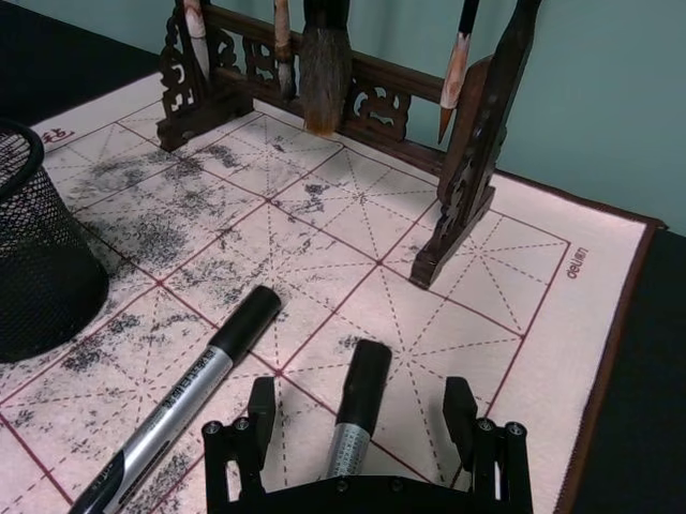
nearest pick (the point at (306, 58), the pen holder located at (39, 269)): the pen holder located at (39, 269)
point-to-point distance the free marker located at (197, 388)–the point at (306, 58): 19 centimetres
front-most of the point at (392, 240), the point at (334, 467): the point at (334, 467)
